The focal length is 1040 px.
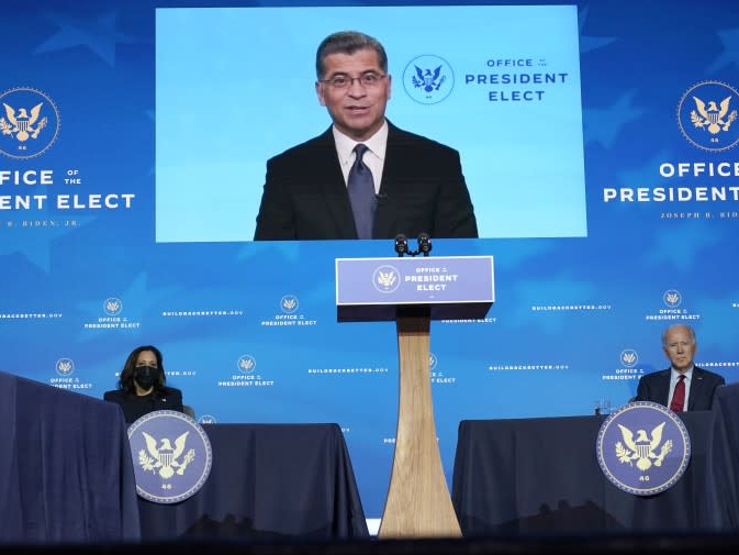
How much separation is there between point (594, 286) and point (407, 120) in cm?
163

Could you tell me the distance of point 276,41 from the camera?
6.85m

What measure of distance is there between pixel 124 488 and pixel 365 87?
417 cm

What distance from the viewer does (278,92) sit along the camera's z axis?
683cm

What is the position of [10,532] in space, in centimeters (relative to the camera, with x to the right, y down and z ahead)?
(-83, 59, 240)

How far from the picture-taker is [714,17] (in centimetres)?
700

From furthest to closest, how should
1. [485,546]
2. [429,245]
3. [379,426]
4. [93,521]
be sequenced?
[379,426]
[429,245]
[93,521]
[485,546]

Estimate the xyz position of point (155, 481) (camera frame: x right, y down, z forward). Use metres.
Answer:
(-0.83, 0.79, 4.03)

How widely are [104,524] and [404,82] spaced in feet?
14.5

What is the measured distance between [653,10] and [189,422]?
180 inches

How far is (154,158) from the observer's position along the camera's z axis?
6.75 meters

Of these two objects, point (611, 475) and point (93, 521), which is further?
point (611, 475)

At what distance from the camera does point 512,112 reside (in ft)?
22.4

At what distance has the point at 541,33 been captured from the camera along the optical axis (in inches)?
270

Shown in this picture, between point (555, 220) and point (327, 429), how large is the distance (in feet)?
9.64

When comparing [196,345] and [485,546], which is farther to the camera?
[196,345]

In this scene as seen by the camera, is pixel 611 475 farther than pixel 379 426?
No

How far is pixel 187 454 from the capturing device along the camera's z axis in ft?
13.4

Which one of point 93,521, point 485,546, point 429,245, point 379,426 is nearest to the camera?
point 485,546

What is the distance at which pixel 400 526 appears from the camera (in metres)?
3.87

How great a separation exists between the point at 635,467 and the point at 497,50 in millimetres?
3516

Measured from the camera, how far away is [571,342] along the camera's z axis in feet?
22.0

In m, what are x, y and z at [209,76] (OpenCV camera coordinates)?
(-1.05, -1.32, 6.81)
